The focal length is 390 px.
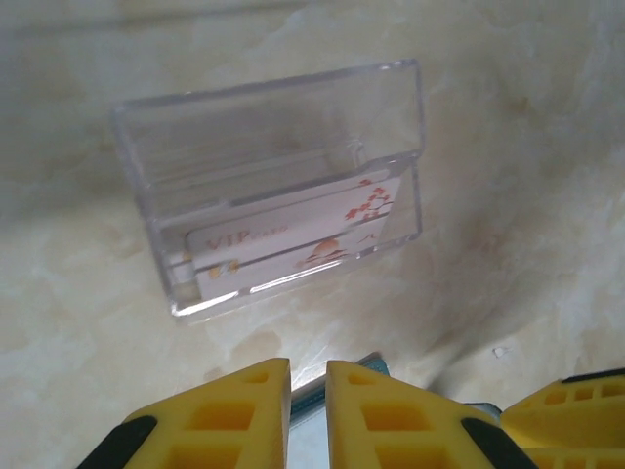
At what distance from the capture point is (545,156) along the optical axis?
0.800 feet

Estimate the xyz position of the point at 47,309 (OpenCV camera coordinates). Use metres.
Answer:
(-0.106, 0.029, 0.155)

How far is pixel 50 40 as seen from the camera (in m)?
0.149

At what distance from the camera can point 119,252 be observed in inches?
6.43

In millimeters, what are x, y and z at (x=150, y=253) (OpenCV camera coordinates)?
(-68, 7, 167)

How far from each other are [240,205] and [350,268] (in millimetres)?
89

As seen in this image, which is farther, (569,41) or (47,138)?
(569,41)

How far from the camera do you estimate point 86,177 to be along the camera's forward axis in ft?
0.515

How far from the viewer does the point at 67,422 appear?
16.1 cm

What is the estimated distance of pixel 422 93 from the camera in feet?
0.686

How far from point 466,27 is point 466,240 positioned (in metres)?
0.121

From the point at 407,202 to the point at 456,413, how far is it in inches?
6.17

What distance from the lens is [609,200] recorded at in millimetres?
268

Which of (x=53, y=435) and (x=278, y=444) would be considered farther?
(x=53, y=435)

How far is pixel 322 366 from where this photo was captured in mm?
200

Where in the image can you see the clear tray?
[284, 186]

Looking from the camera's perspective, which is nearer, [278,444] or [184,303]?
[278,444]

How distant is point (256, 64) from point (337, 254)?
96 mm
